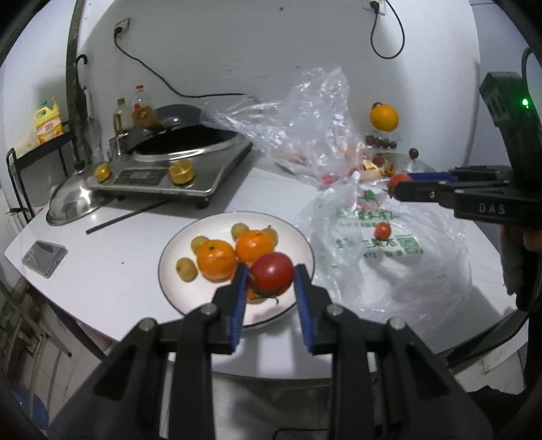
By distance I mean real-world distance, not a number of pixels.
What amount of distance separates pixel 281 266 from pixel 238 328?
0.046 metres

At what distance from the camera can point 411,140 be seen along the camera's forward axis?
2.098 feet

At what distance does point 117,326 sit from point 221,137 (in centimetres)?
40.5

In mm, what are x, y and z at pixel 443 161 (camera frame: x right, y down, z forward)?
(770, -252, 658)

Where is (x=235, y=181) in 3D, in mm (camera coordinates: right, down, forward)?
(-77, -83, 459)

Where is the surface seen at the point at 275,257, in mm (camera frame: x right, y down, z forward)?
(3, 22, 117)

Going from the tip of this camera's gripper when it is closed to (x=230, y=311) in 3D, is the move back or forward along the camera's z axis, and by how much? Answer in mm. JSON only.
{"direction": "back", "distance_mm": 53}

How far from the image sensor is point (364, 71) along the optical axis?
1.738ft

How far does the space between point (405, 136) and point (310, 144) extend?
1.693 feet

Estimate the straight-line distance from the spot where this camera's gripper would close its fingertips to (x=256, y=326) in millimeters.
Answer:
65

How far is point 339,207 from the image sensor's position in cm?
34.4

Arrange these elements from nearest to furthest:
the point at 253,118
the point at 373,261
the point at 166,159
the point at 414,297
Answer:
1. the point at 414,297
2. the point at 373,261
3. the point at 166,159
4. the point at 253,118

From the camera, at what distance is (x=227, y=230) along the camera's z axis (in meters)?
0.287

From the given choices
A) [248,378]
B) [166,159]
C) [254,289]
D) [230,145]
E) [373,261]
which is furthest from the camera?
[230,145]

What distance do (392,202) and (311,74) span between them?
35.6cm

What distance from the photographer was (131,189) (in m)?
0.307

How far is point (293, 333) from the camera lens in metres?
0.180

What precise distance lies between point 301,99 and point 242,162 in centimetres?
26.0

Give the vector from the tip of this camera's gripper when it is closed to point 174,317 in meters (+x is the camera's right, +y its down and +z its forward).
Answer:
(-0.101, 0.071, 0.056)

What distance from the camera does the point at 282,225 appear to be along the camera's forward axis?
27.7cm

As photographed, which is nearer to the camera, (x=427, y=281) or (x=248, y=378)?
(x=248, y=378)

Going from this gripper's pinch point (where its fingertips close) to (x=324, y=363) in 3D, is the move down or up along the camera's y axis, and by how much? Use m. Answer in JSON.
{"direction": "down", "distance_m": 0.098}

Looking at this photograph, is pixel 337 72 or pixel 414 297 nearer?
pixel 414 297

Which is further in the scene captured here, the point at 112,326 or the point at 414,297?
the point at 414,297

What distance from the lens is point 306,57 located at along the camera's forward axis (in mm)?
530

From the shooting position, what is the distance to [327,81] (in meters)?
0.368

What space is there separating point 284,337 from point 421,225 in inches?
12.64
